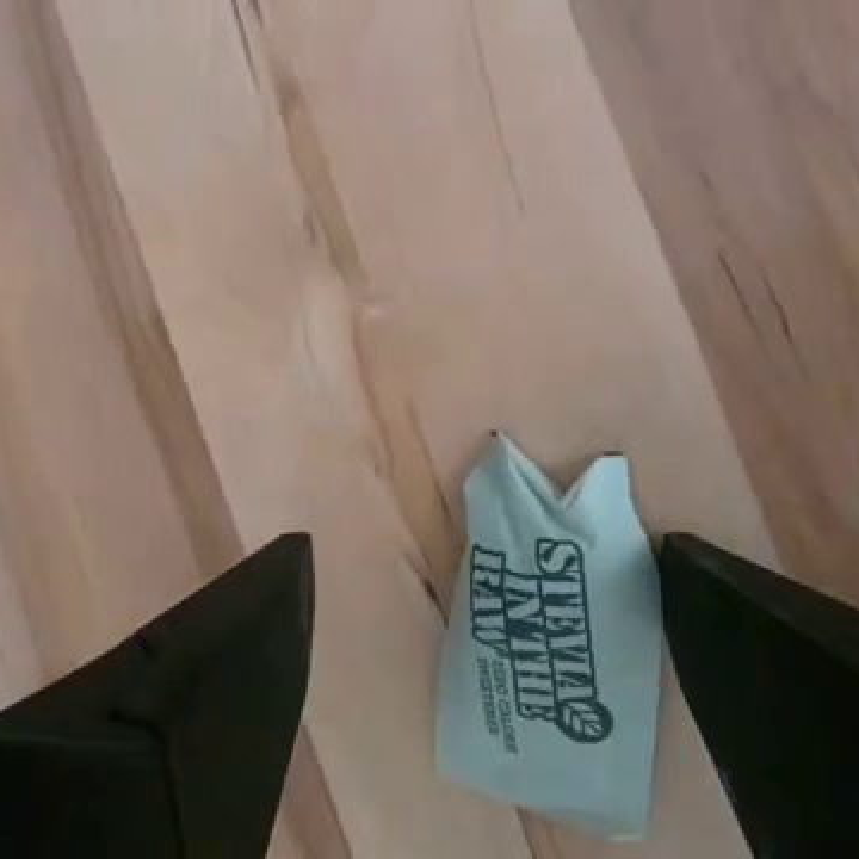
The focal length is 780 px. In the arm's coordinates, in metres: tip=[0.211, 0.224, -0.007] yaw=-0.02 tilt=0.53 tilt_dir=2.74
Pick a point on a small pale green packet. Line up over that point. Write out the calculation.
Small pale green packet: pixel (552, 635)
Spot straight below the gripper: (501, 563)
Error right in the picture ≈ 0.008 m
Error up in the picture ≈ -0.009 m
Picture right, in the arm's axes = (cos(yaw), sin(yaw)) = (cos(-0.02), sin(-0.02)) = (1.000, -0.020)
Picture up, in the arm's axes = (-sin(yaw), cos(yaw)) = (0.020, 1.000)
Move = error right · picture right + error up · picture up = 0.008 · (1.000, -0.020) + (-0.009) · (0.020, 1.000) = (0.008, -0.009) m
Target = tip + move = (0.211, 0.224) + (0.008, -0.009) = (0.219, 0.215) m
Distance to move = √(0.008² + (-0.009)²) = 0.012 m
Lined up already (within 0.02 m)? 0.012 < 0.02, so yes
